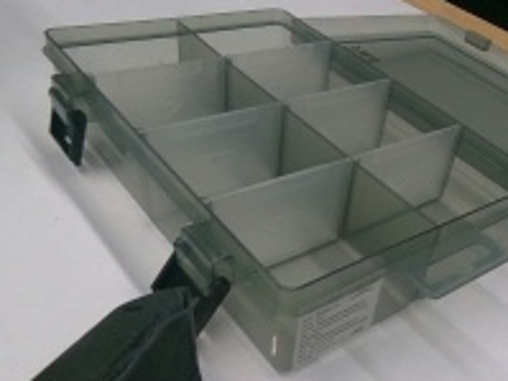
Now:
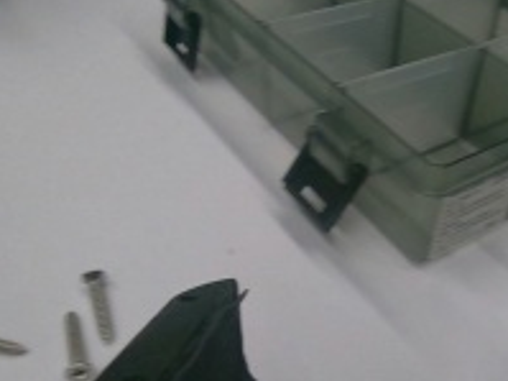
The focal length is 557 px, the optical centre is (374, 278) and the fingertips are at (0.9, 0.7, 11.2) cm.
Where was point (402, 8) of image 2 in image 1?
[284, 116]
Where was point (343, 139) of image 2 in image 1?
[206, 253]
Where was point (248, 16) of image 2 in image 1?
[127, 123]
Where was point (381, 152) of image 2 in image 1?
[242, 268]
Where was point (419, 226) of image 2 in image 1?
[288, 333]
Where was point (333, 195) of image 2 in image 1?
[199, 305]
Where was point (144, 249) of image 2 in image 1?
out of view
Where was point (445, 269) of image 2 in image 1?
[310, 377]
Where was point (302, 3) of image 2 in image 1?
[195, 102]
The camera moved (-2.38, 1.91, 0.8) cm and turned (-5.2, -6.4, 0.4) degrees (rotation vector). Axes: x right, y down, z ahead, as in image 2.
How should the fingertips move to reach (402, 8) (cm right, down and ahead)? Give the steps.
In image 1: (284, 116)
Lens distortion: small
Corrected for the turn = (284, 116) rotated by (5.2, 6.4, -0.4) degrees = (344, 62)
Parallax in x = 344 − 402 = -58 px
Pixels from centre = 344 − 374 = -30 px
Depth = (focal length × move right − pixels from centre × move ahead) ÷ parallax = (557 × (-2.38) − (-30) × 0.8) ÷ (-58) = (-1325.66 − (-24)) ÷ (-58) = -1301.66 ÷ (-58) = 22.4 cm
Right of the camera = (x − centre x) × depth ÷ focal length = (402 − 374) × 22.4 ÷ 557 = 1.1 cm
Down from the camera = (y − centre y) × depth ÷ focal length = (8 − 278) × 22.4 ÷ 557 = -10.9 cm
Offset = (right, down, depth) − fingertips = (1.1, -10.9, 22.4) − (0.9, 0.7, 11.2) = (0.2, -11.6, 11.2) cm
Is that point where the fingertips would close? no
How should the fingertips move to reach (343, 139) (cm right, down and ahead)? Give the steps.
In image 1: (206, 253)
Lens distortion: small
Corrected for the turn = (206, 253) rotated by (5.2, 6.4, -0.4) degrees = (271, 204)
Parallax in x = 271 − 343 = -72 px
Pixels from centre = 271 − 374 = -103 px
Depth = (focal length × move right − pixels from centre × move ahead) ÷ parallax = (557 × (-2.38) − (-103) × 0.8) ÷ (-72) = (-1325.66 − (-82.4)) ÷ (-72) = -1243.26 ÷ (-72) = 17.3 cm
Right of the camera = (x − centre x) × depth ÷ focal length = (343 − 374) × 17.3 ÷ 557 = -1.0 cm
Down from the camera = (y − centre y) × depth ÷ focal length = (139 − 278) × 17.3 ÷ 557 = -4.3 cm
Offset = (right, down, depth) − fingertips = (-1.0, -4.3, 17.3) − (0.9, 0.7, 11.2) = (-1.9, -5.0, 6.1) cm
Is that point where the fingertips would close? no
